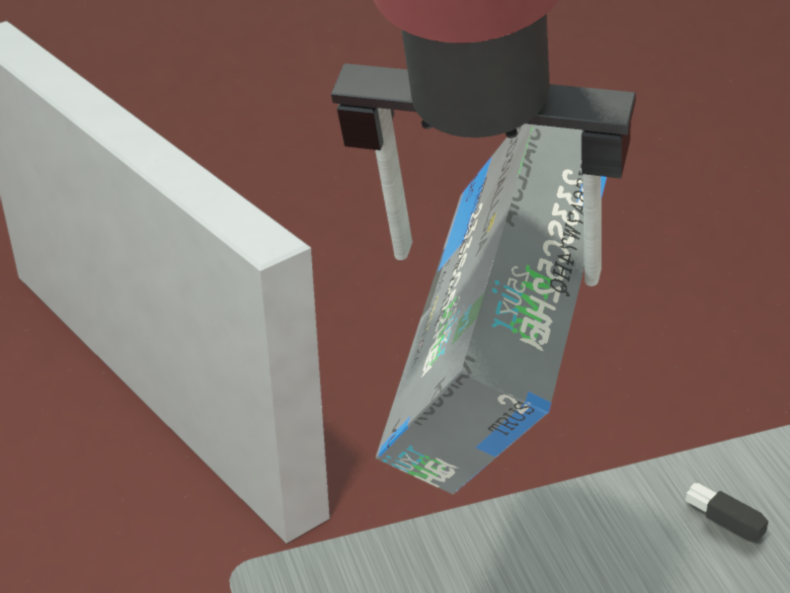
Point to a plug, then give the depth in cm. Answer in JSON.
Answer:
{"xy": [729, 512], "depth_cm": 82.7}

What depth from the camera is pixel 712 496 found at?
839mm

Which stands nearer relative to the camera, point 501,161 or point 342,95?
point 342,95

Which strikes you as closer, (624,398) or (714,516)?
(714,516)

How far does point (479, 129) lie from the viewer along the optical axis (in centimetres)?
53.7

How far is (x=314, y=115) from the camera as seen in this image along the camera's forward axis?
2675 millimetres

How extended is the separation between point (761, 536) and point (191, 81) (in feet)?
7.034

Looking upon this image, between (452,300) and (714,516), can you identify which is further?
(714,516)

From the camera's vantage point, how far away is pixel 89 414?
6.539ft

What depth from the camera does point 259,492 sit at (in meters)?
1.787

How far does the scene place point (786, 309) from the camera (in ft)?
7.074

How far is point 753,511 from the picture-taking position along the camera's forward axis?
0.827 m

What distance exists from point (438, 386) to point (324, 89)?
2217 mm

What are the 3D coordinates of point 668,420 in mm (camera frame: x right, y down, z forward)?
(384, 174, 1958)

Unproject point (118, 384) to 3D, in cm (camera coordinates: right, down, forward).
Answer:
(-40.5, 13.0, 204.4)

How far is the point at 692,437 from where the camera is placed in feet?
6.331

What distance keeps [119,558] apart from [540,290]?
1282 millimetres

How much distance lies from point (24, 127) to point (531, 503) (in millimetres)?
1307
